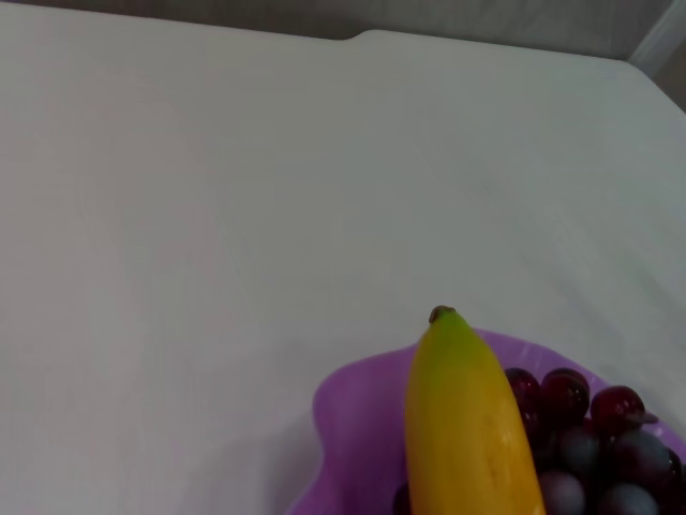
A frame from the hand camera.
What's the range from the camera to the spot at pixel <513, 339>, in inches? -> 17.2 in, roughly.
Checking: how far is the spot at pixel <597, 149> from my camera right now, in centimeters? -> 69.1 cm.
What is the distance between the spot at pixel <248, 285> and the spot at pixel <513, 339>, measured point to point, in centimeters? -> approx 18.1 cm
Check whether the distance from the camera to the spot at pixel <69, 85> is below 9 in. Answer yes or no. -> no
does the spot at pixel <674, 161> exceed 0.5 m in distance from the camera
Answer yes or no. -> yes
